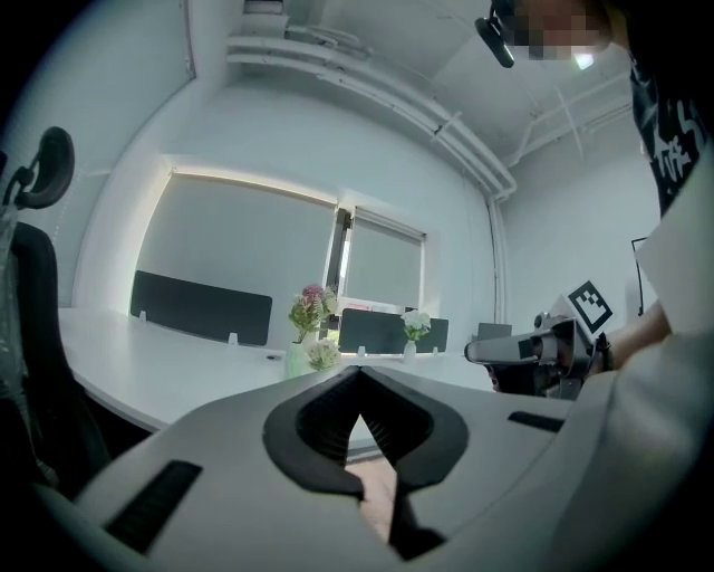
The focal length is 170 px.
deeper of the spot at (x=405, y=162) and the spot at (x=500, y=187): spot at (x=500, y=187)
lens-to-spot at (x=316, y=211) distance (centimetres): 106
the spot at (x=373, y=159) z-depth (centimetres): 112
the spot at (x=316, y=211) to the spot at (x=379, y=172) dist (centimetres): 58
